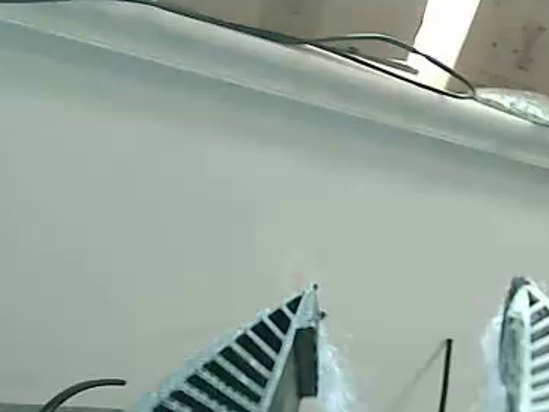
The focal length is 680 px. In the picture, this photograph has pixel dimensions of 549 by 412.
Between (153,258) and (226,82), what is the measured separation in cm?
12.7

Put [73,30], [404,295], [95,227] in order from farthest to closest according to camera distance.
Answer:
1. [404,295]
2. [95,227]
3. [73,30]

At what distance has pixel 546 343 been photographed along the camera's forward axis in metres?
0.096

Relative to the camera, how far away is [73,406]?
1.555ft

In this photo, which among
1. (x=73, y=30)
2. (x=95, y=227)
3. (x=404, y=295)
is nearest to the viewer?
(x=73, y=30)

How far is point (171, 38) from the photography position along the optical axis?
389 millimetres

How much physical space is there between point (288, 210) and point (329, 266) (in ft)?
0.177

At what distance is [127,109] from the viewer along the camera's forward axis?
41.9cm

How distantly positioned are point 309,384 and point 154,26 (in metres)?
0.298

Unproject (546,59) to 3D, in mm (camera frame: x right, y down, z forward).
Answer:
(201, -108, 485)

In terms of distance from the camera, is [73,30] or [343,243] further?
[343,243]

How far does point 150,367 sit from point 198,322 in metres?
0.044

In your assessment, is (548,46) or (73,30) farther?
(548,46)

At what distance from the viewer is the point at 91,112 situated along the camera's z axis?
16.39 inches

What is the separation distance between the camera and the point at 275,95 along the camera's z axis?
1.411ft

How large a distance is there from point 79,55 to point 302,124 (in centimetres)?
13.8

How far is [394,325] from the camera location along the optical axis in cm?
51.1

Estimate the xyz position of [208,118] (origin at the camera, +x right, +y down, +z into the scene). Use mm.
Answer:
(-40, -54, 430)

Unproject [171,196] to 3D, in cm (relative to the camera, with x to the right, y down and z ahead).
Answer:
(-6.5, -0.6, 44.3)

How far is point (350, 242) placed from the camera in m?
0.481

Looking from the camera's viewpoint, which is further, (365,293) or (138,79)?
(365,293)

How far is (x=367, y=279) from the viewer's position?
494 millimetres

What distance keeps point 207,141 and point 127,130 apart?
4.8 centimetres
